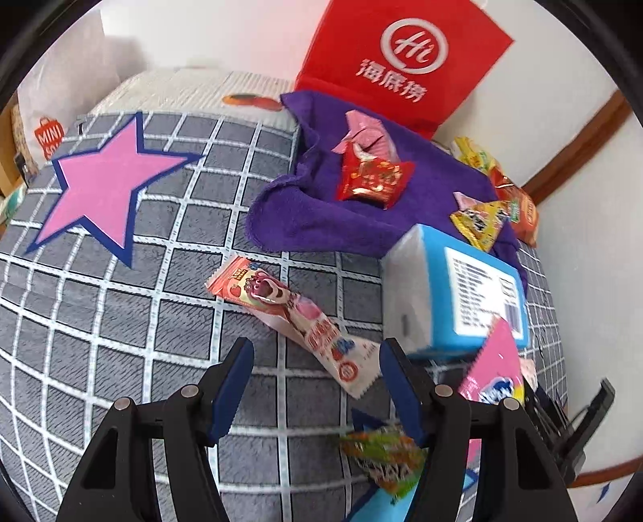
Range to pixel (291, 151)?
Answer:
Roughly 22.9 cm.
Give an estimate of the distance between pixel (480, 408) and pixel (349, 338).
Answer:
I get 9.4 cm.
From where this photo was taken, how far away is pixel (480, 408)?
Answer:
Its depth is about 6.4 cm.
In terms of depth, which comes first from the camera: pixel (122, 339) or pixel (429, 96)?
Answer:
pixel (122, 339)
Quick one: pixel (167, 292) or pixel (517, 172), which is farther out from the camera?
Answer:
Looks like pixel (517, 172).
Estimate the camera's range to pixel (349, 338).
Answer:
About 15.0 cm from the camera.
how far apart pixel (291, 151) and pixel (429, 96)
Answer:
~21.9 cm
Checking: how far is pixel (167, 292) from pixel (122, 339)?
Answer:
~4.4 cm
